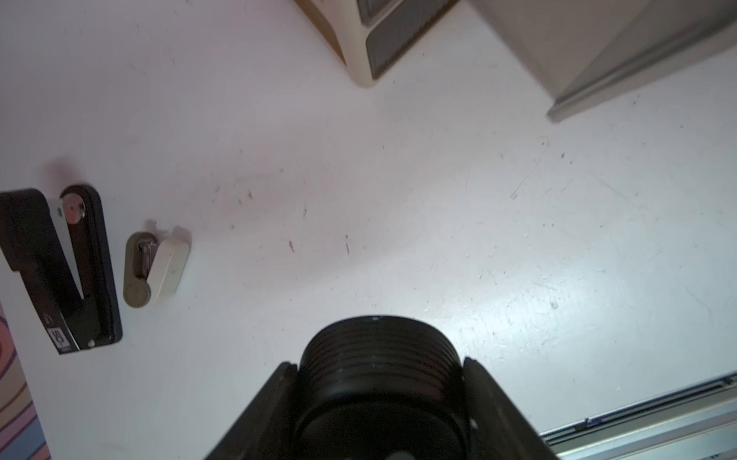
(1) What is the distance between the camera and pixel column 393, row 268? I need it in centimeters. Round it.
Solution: ~27 centimeters
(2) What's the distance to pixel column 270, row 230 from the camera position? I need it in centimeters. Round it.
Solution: ~29 centimeters
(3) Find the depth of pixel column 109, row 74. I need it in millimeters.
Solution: ~299 millimeters
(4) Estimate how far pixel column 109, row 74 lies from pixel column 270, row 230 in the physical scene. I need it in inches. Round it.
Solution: ~9 inches
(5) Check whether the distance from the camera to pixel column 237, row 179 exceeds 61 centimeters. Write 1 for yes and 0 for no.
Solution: 0
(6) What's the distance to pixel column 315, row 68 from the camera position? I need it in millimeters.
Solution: ~273 millimeters
